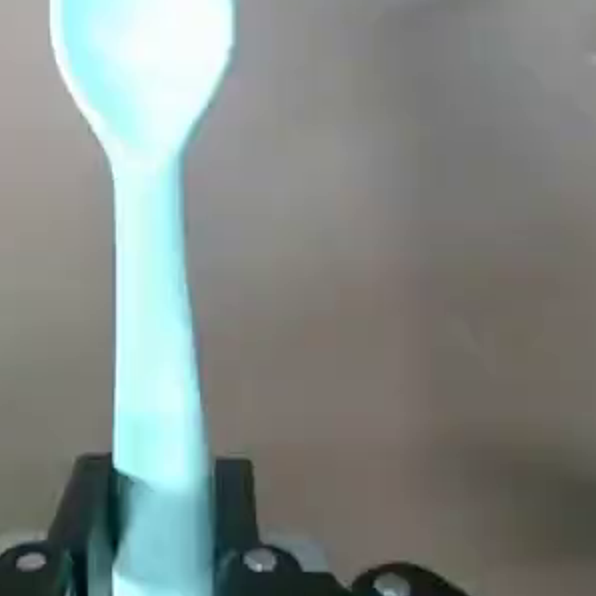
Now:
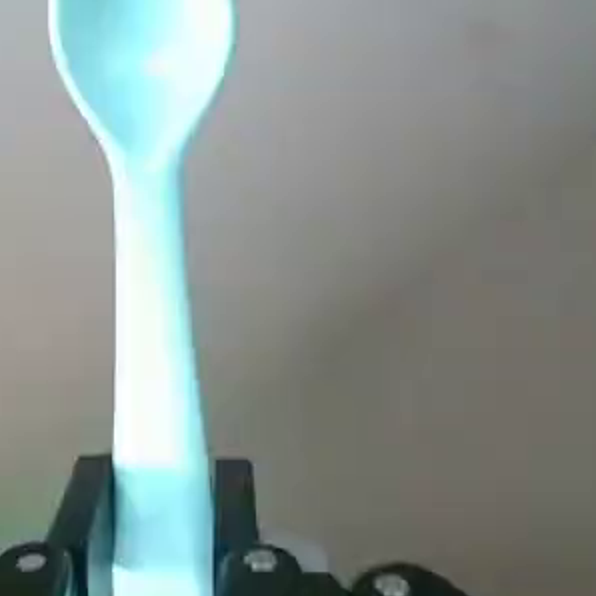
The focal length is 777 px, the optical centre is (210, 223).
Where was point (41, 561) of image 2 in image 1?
on the gripper
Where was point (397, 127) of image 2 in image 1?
[500, 169]
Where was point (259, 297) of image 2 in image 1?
[202, 308]
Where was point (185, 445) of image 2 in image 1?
moved
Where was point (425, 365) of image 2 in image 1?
[386, 458]
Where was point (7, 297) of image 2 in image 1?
out of view
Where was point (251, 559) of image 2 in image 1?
on the gripper
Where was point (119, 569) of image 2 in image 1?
moved
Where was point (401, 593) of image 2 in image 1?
on the gripper
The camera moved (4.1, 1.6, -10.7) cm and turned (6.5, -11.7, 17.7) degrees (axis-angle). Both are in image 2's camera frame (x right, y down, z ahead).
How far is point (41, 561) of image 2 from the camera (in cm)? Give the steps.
In image 1: it moves with the camera, so can't triangulate
Depth ≈ 10.8 cm
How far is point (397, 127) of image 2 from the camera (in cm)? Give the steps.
In image 1: (500, 169)
Lens distortion: small
Corrected for the turn = (500, 169) rotated by (-6.5, 11.7, -17.7) degrees = (672, 136)
Parallax in x = 672 - 397 = 275 px
Pixels from centre = 672 - 210 = 462 px
Depth = (focal length × move right - pixels from centre × move ahead) / parallax = (777 × 4.1 - 462 × (-10.7)) / 275 = (3185.7 - (-4943.4)) / 275 = 8129.1 / 275 = 29.6 cm
